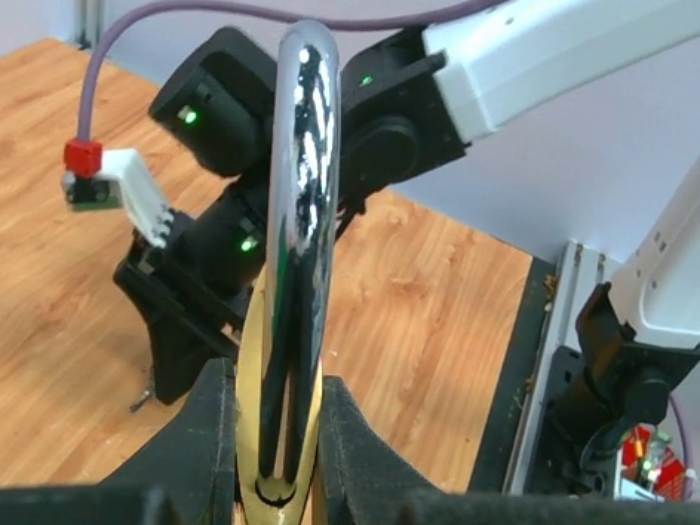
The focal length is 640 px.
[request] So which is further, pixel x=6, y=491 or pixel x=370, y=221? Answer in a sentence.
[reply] I think pixel x=370, y=221.
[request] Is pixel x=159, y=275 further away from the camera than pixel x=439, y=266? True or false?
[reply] false
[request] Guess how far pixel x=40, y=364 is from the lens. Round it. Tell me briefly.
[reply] Looks like 48 cm.
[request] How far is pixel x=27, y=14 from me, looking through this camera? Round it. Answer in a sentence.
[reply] The depth is 81 cm.
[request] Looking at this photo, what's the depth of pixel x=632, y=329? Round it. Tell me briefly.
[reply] Depth: 48 cm.
